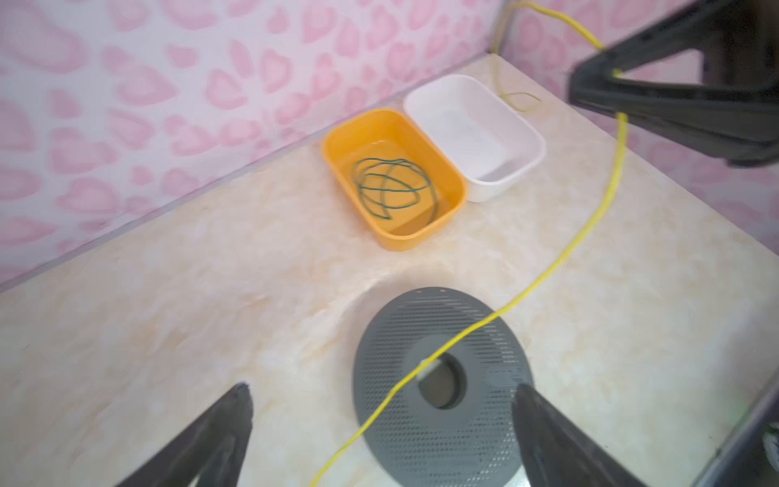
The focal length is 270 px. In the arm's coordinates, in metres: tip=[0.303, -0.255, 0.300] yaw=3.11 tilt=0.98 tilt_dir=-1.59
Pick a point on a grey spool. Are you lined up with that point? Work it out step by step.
Grey spool: pixel (452, 445)
Going straight down, the gripper lands at: (380, 407)
Error right in the picture ≈ 0.073 m
Error up in the picture ≈ -0.031 m
Picture right, in the arm's axes = (cos(yaw), sin(yaw)) = (cos(3.11), sin(3.11)) = (-1.000, 0.032)
Picture up, in the arm's axes = (-sin(yaw), cos(yaw)) = (-0.032, -1.000)
Move = error right × picture right + error up × picture up = 0.073 × (-1.000, 0.032) + (-0.031) × (-0.032, -1.000) = (-0.072, 0.033) m
Target = tip + move = (0.303, -0.255) + (-0.072, 0.033) = (0.231, -0.222) m
Length of the move = √((-0.072)² + 0.033²) = 0.079 m
Lined up (within 0.02 m)? 0.079 ≥ 0.02, so no
